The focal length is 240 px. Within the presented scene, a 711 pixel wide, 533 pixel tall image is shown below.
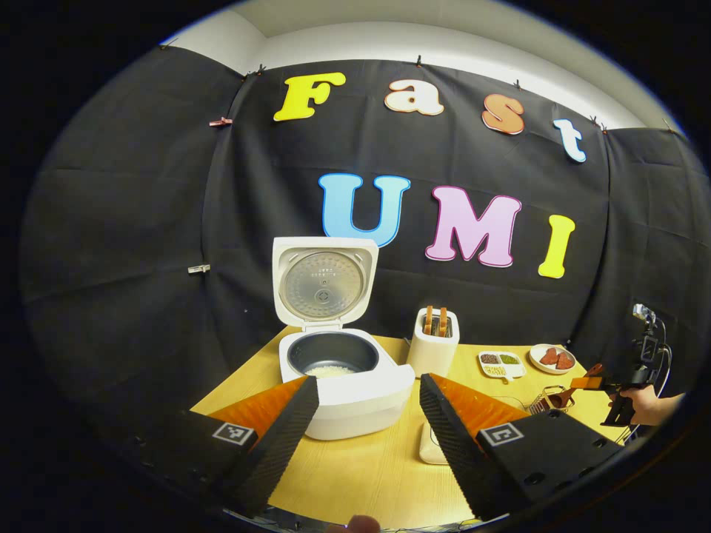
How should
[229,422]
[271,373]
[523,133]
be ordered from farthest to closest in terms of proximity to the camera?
[523,133] → [271,373] → [229,422]

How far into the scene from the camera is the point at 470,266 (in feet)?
2.622

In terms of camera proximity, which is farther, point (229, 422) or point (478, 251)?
point (478, 251)

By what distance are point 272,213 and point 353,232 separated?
333mm

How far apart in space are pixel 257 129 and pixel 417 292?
102.5 cm

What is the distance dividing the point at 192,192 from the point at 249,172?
260mm

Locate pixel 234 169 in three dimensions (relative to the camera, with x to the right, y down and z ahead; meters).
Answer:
(-0.526, -0.477, 0.846)

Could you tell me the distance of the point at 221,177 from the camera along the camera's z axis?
2.748 ft

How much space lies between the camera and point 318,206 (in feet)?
2.805

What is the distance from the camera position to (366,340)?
1.823 feet

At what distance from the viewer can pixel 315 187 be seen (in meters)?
0.840

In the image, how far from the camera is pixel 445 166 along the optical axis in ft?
2.494

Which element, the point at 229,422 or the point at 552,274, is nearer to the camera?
the point at 229,422

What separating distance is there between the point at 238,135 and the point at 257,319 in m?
0.953

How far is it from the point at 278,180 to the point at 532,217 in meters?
1.016

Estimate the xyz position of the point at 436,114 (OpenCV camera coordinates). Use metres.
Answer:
(0.310, -0.688, 0.713)

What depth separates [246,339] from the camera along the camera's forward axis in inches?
38.95

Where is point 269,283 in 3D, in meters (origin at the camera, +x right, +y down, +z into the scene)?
(-0.366, 0.082, 0.953)

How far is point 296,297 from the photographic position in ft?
1.767

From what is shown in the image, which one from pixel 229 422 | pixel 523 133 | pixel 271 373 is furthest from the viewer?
pixel 523 133

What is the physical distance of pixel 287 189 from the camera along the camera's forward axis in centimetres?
85.3

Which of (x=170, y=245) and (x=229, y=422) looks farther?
(x=170, y=245)

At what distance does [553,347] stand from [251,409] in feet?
3.477
